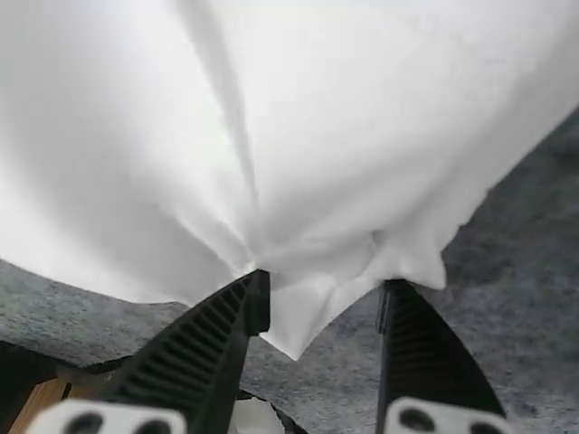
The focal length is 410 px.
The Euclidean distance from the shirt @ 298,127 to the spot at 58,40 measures 0.052m.
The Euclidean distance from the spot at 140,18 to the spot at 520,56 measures 0.069m.
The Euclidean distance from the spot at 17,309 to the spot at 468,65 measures 0.212m.
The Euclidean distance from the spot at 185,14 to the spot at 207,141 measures 0.028m.
